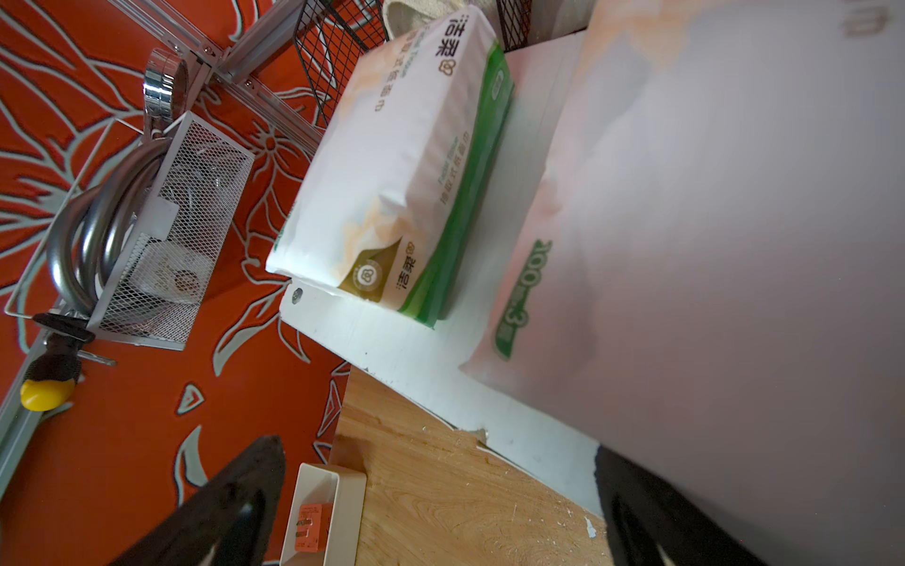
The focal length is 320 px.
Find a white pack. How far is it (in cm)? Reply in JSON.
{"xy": [372, 237], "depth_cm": 12.3}
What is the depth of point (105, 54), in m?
0.420
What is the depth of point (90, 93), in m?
0.409
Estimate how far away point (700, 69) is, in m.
0.072
